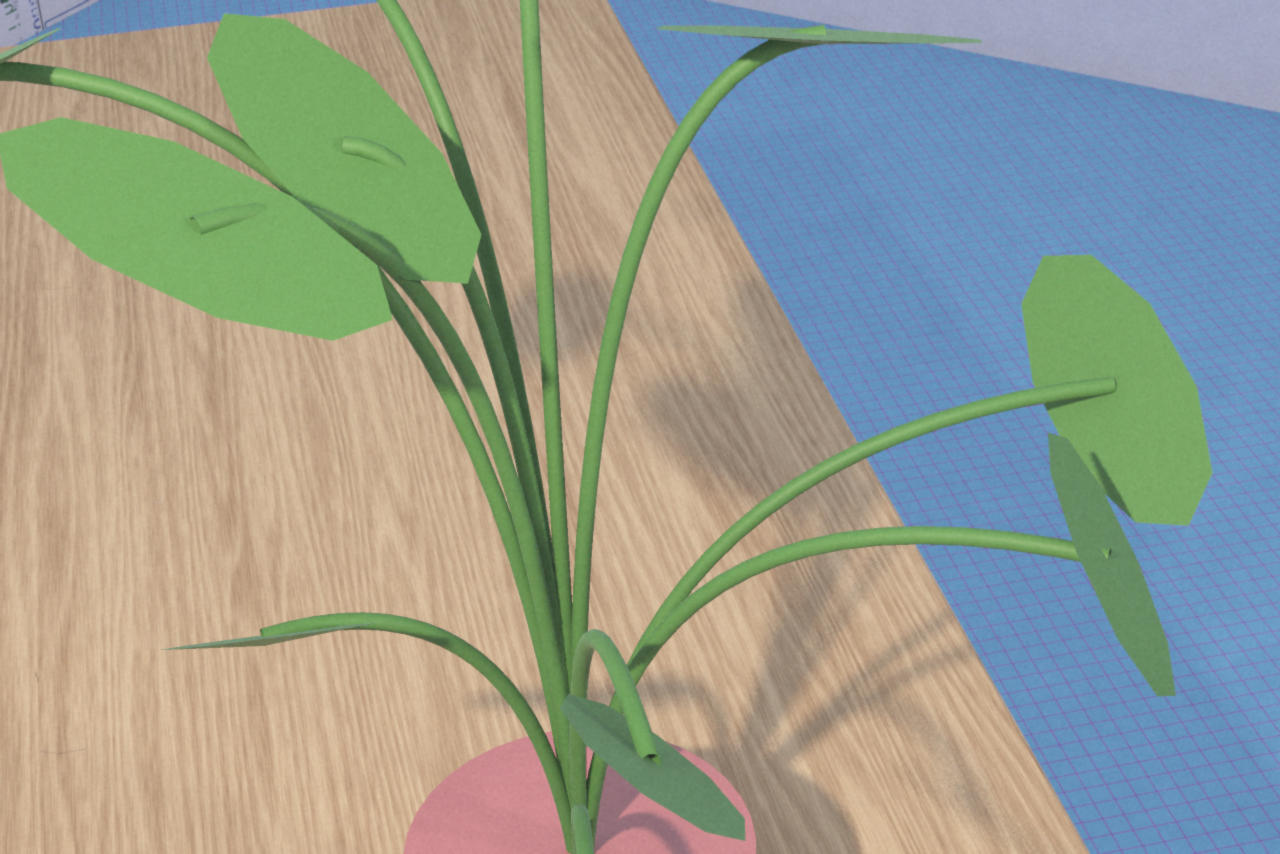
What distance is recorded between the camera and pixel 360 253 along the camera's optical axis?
0.414 meters

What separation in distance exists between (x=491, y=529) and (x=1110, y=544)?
0.394 metres

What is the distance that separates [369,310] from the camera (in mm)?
407

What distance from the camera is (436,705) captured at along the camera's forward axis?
28.98 inches

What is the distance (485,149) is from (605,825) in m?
0.572

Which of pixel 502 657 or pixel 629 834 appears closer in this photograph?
pixel 629 834

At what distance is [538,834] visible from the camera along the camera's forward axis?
1.862ft

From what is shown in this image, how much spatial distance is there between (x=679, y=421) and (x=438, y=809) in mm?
323

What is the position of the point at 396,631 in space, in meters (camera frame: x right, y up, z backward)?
(-0.055, -0.047, -0.499)

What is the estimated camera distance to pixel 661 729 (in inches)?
28.44

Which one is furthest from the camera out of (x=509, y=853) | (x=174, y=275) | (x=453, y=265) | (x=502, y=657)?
(x=502, y=657)

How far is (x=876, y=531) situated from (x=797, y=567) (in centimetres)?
32.6

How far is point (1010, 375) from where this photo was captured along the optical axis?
229.2cm

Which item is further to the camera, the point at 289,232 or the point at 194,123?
the point at 194,123

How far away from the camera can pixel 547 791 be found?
1.906 feet

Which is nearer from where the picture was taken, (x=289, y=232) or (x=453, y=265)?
(x=289, y=232)

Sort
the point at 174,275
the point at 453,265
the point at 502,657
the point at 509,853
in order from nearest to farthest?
the point at 174,275, the point at 453,265, the point at 509,853, the point at 502,657

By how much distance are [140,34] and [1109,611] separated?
911 mm

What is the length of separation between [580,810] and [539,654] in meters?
0.040

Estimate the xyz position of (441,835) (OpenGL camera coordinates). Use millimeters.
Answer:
(-52, -106, -569)

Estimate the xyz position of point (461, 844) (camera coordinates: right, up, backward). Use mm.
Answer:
(-46, -108, -566)

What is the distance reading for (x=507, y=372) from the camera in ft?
1.583

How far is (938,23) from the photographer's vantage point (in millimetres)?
2977
